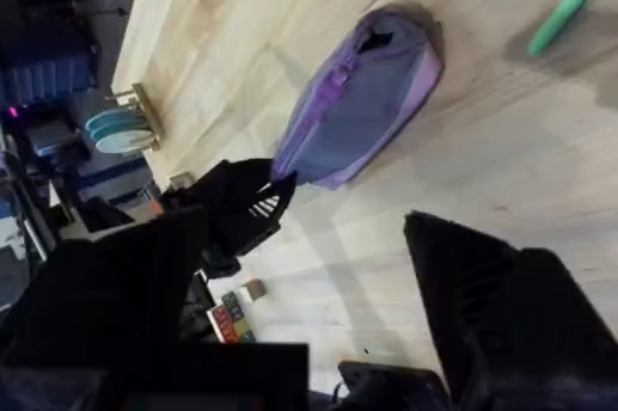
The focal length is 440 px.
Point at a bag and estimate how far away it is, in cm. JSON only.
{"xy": [372, 84], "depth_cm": 33.5}
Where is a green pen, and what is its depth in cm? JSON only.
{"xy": [557, 23], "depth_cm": 28.0}
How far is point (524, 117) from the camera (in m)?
0.327
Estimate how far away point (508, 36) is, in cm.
31.2
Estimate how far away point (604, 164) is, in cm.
29.8
